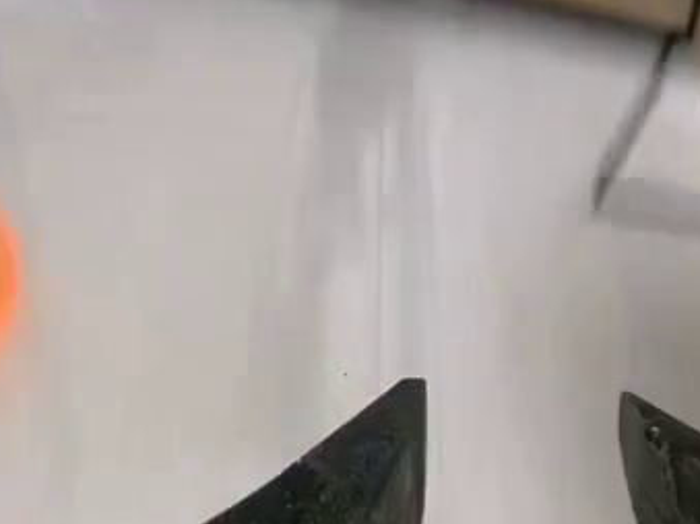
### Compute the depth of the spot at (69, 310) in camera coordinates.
Around 13.2 inches.

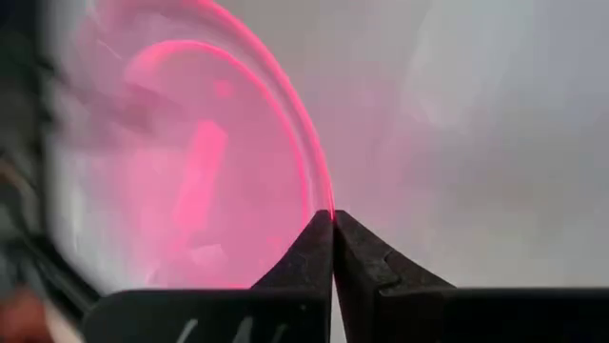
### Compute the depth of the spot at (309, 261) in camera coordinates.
Around 2.7 inches.

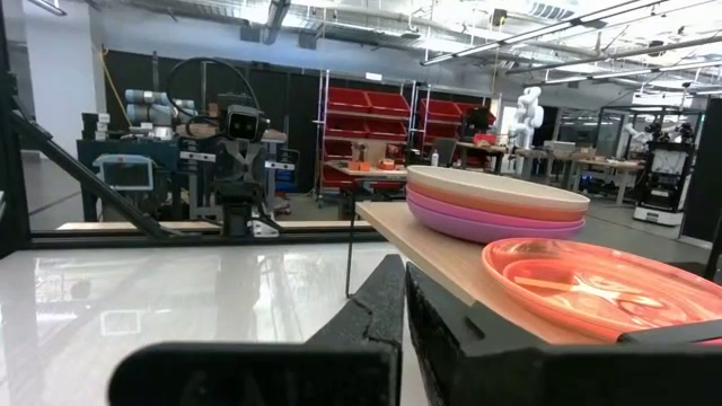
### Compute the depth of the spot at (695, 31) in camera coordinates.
Around 168.0 inches.

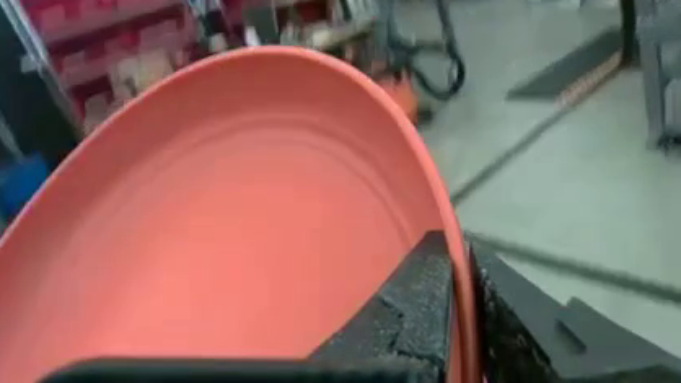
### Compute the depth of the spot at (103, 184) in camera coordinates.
Around 8.0 inches.

